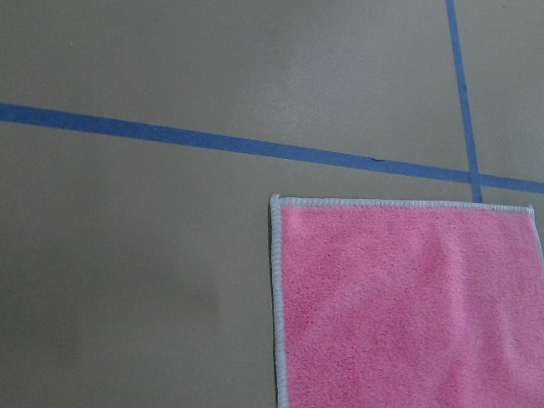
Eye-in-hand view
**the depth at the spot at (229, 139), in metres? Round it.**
That's 0.25 m.

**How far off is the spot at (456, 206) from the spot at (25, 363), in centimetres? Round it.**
Roughly 29 cm in a straight line.

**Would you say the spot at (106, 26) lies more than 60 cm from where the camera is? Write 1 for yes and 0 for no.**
0

